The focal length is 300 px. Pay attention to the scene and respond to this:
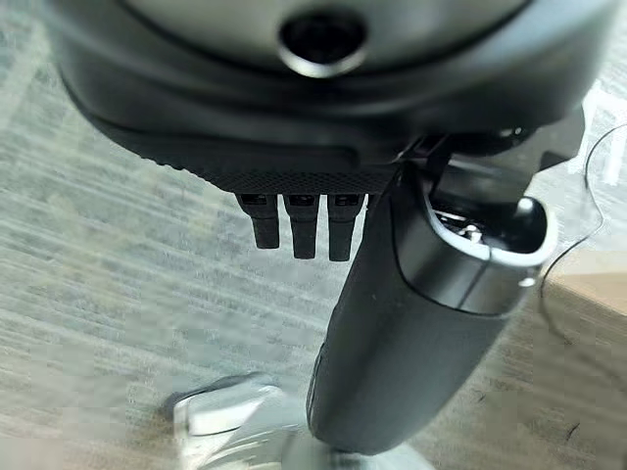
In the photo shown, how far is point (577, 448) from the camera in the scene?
67.5 cm

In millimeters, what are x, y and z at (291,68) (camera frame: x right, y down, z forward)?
(-6, -27, 46)

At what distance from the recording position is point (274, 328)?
56.6 centimetres

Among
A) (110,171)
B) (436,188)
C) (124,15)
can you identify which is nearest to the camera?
(124,15)

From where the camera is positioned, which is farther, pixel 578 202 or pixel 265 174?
pixel 578 202

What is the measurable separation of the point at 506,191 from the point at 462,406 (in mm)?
700

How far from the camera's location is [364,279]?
0.246 feet

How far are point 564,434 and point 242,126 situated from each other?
3.073ft

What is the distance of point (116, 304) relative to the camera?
503 millimetres

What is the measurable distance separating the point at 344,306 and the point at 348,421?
0.121 ft

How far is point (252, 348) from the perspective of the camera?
55.4 cm

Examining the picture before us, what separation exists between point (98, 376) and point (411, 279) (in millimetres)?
617

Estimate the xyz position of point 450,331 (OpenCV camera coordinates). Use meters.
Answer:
(0.028, 0.020, 0.069)

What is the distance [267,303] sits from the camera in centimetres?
56.6

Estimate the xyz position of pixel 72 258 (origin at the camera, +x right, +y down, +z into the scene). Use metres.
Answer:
(-0.418, 0.020, 0.492)

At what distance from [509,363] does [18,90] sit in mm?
1054

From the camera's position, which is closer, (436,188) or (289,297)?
(436,188)

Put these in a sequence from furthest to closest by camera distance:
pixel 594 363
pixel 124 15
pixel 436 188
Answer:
pixel 594 363, pixel 436 188, pixel 124 15

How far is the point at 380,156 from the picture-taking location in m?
0.06

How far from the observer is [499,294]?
0.06 metres

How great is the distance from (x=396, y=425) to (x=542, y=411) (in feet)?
2.61

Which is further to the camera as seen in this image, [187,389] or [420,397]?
[187,389]

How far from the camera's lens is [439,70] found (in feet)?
0.15
